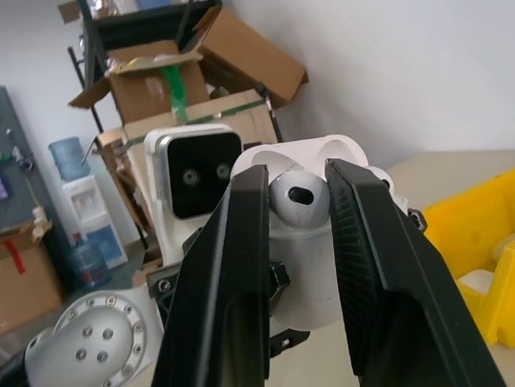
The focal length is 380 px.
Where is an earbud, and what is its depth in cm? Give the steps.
Location: (298, 199)
Endpoints: (299, 171), (299, 228)
Apparent size = 228 − 171 = 57 px
Physical size ≈ 1.5 cm
Depth = focal length × physical size / apparent size = 380 × 1.5 / 57 = 10.0 cm
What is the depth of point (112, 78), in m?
0.968
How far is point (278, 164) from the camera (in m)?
0.114
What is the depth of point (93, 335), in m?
0.201
